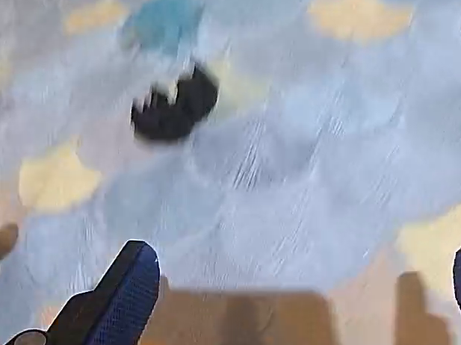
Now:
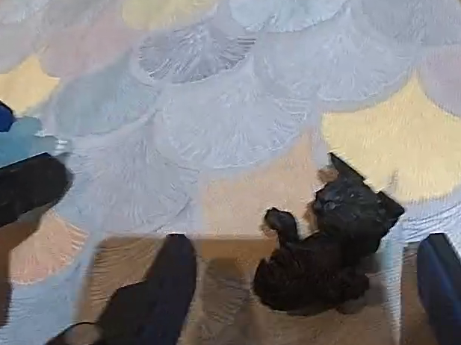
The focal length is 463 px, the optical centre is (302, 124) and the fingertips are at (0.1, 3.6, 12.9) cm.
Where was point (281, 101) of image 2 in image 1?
[354, 212]
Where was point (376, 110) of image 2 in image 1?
[443, 222]
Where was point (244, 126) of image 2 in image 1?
[321, 237]
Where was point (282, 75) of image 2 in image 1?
[350, 184]
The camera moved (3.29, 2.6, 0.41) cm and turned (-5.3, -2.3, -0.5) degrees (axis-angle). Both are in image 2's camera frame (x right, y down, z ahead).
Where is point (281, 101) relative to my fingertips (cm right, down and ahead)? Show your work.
Match in image 1: (354, 212)
Lens distortion: small
Corrected for the turn = (354, 212) rotated by (5.3, 2.3, 0.5) degrees = (372, 169)
Disparity in x = 372 - 281 = 91 px
Pixels from centre = 372 - 302 = 70 px
Depth = (focal length * move right - pixels from centre * move ahead) / disparity = (463 * 3.29 - 70 * 0.41) / 91 = (1523.27 - 28.7) / 91 = 1494.57 / 91 = 16.4 cm
Right of the camera = (x - centre x) * depth / focal length = (281 - 302) * 16.4 / 463 = -0.7 cm
Down from the camera = (y - centre y) * depth / focal length = (101 - 124) * 16.4 / 463 = -0.8 cm
Offset = (right, down, depth) - fingertips = (-0.7, -0.8, 16.4) - (0.1, 3.6, 12.9) = (-0.8, -4.4, 3.5) cm
Between the fingers? no
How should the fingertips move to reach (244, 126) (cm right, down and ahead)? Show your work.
Match in image 1: (321, 237)
Lens distortion: small
Corrected for the turn = (321, 237) rotated by (5.3, 2.3, 0.5) degrees = (338, 193)
Disparity in x = 338 - 244 = 94 px
Pixels from centre = 338 - 302 = 36 px
Depth = (focal length * move right - pixels from centre * move ahead) / disparity = (463 * 3.29 - 36 * 0.41) / 94 = (1523.27 - 14.76) / 94 = 1508.51 / 94 = 16.0 cm
Right of the camera = (x - centre x) * depth / focal length = (244 - 302) * 16.0 / 463 = -2.0 cm
Down from the camera = (y - centre y) * depth / focal length = (126 - 124) * 16.0 / 463 = 0.1 cm
Offset = (right, down, depth) - fingertips = (-2.0, 0.1, 16.0) - (0.1, 3.6, 12.9) = (-2.1, -3.5, 3.1) cm
Between the fingers? no
